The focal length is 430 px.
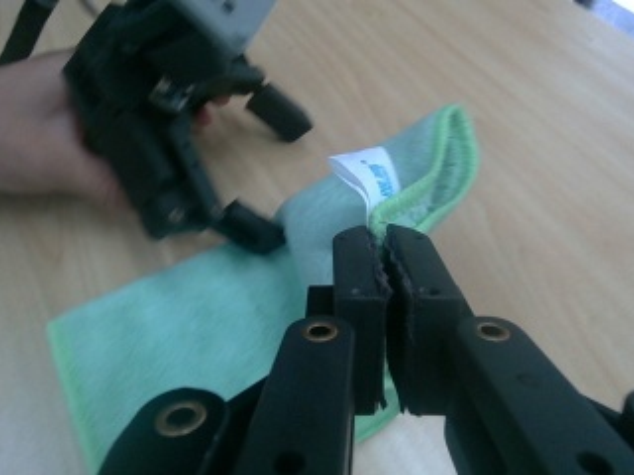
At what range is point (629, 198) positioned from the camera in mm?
275

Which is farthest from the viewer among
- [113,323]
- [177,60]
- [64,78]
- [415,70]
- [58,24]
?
[58,24]

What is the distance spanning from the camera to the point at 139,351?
21.7 centimetres

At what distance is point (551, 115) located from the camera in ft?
1.050

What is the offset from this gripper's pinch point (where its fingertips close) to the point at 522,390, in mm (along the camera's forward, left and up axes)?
(-55, -13, -14)

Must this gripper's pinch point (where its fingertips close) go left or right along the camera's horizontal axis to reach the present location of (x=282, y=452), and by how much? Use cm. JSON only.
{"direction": "left", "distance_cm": 1.9}

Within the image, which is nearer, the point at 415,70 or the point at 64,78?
the point at 64,78

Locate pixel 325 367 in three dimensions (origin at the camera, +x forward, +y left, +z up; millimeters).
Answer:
(63, -1, -19)

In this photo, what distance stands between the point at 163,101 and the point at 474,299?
186 millimetres

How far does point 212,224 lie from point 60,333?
0.313 ft

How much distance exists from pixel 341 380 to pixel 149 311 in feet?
0.629

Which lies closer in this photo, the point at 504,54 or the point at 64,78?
the point at 64,78

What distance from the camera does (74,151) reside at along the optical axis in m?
0.215

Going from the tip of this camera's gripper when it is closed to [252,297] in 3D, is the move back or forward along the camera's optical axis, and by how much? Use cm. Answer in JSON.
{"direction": "forward", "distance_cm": 12.1}

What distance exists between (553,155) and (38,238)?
33.5 cm

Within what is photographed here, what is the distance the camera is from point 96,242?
0.252 metres

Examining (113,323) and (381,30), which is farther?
(381,30)

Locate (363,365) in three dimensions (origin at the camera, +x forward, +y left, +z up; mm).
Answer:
(79, -9, -24)

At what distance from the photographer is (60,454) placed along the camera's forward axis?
0.191 m

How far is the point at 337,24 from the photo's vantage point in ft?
1.257

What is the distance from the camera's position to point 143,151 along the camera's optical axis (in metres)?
0.192

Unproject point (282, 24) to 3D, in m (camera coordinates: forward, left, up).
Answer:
(0.381, 0.030, 0.188)

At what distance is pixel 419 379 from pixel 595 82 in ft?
1.238

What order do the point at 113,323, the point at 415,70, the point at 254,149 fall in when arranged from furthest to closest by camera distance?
the point at 415,70, the point at 254,149, the point at 113,323

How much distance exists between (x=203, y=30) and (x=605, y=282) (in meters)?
0.246

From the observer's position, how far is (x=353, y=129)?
0.307 m

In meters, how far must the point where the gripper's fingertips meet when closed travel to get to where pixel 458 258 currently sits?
0.152
